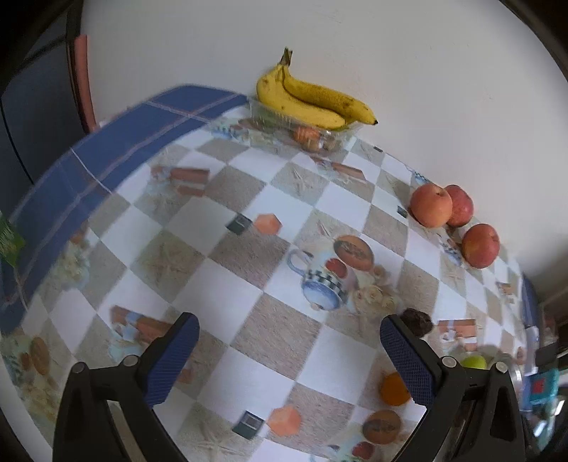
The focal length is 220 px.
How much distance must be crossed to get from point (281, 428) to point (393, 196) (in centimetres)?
34.7

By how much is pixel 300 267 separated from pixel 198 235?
0.373 ft

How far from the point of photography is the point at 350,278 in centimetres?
22.8

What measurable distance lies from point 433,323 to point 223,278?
253mm

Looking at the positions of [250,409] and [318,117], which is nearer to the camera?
[250,409]

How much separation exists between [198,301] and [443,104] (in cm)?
48.3

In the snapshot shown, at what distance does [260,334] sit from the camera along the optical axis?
18.3cm

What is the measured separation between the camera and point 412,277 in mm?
241

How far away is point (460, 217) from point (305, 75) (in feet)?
1.311

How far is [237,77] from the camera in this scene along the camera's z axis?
391mm

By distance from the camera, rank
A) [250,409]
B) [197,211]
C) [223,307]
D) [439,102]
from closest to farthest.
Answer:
[250,409], [223,307], [197,211], [439,102]

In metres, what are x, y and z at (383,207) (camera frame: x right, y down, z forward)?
(0.140, -0.062, 0.293)

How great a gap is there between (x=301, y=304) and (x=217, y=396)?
4.60 inches

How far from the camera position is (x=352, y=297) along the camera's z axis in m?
0.218

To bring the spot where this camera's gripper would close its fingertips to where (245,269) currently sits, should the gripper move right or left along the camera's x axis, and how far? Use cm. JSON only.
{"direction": "left", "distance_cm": 4.1}

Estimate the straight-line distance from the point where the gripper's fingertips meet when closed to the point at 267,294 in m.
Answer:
0.076

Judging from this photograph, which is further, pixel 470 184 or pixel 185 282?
pixel 470 184

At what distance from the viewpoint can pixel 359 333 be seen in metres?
0.200

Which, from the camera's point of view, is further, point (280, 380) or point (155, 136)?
point (155, 136)

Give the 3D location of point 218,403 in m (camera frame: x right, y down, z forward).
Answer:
(-0.058, 0.128, 0.143)

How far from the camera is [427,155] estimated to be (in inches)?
13.49

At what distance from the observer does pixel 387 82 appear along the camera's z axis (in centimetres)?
27.9

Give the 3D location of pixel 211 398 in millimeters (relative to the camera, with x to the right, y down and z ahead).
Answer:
(-64, 125, 144)

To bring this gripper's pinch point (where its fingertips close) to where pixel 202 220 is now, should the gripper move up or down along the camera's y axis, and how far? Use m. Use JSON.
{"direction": "up", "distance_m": 0.067}

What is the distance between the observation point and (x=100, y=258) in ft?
0.584

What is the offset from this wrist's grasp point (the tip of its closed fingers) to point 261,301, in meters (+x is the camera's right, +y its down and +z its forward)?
(-0.024, 0.014, 0.068)

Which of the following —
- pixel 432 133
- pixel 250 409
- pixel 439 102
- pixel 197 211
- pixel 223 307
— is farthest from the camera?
pixel 432 133
